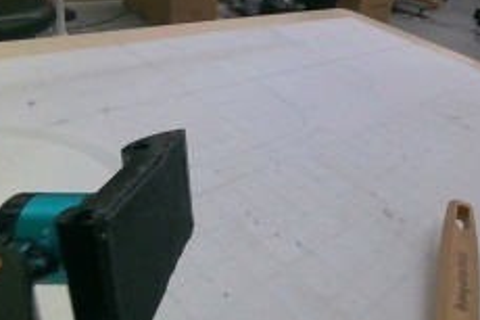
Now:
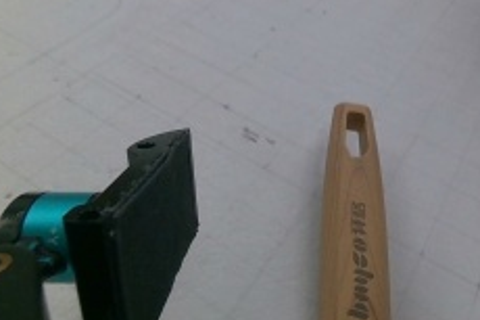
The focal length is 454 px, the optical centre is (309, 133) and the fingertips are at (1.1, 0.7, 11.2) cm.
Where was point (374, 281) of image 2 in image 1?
[471, 294]
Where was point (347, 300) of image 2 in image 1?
[454, 299]
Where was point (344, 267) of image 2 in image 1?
[453, 282]
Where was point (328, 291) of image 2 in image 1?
[442, 295]
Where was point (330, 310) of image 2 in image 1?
[442, 305]
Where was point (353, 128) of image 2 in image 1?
[460, 218]
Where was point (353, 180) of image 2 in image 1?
[461, 240]
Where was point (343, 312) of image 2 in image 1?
[451, 305]
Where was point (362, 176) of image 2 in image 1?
[466, 239]
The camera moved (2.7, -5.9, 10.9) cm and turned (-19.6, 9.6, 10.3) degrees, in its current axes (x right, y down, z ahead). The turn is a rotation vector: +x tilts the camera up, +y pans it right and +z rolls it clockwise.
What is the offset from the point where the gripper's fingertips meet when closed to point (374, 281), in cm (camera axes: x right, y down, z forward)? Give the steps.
Match in image 1: (471, 294)
Lens distortion: small
Without the rotation = (471, 294) rotated by (19.6, -9.6, -10.3) degrees = (394, 108)
Disparity in y = 108 - 281 = -173 px
Pixels from centre = 108 - 133 = -25 px
Depth = (focal length * move down - pixels from centre * move ahead) / disparity = (454 * (-5.9) - (-25) * 10.9) / (-173) = (-2678.6 - (-272.5)) / (-173) = -2406.1 / (-173) = 13.9 cm
Right of the camera = (x - centre x) * depth / focal length = (374 - 309) * 13.9 / 454 = 2.0 cm
Down from the camera = (y - centre y) * depth / focal length = (281 - 133) * 13.9 / 454 = 4.5 cm
Offset = (right, down, depth) - fingertips = (2.0, 4.5, 13.9) - (1.1, 0.7, 11.2) = (0.9, 3.8, 2.7) cm
Would the fingertips close on that exact spot? no
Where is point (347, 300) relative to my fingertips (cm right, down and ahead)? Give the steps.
Match in image 1: (454, 299)
Lens distortion: small
Without the rotation = (454, 299) rotated by (19.6, -9.6, -10.3) degrees = (379, 115)
Disparity in y = 115 - 300 = -185 px
Pixels from centre = 115 - 133 = -18 px
Depth = (focal length * move down - pixels from centre * move ahead) / disparity = (454 * (-5.9) - (-18) * 10.9) / (-185) = (-2678.6 - (-196.2)) / (-185) = -2482.4 / (-185) = 13.4 cm
Right of the camera = (x - centre x) * depth / focal length = (347 - 309) * 13.4 / 454 = 1.1 cm
Down from the camera = (y - centre y) * depth / focal length = (300 - 133) * 13.4 / 454 = 4.9 cm
Offset = (right, down, depth) - fingertips = (1.1, 4.9, 13.4) - (1.1, 0.7, 11.2) = (0.0, 4.2, 2.2) cm
Would the fingertips close on that exact spot? no
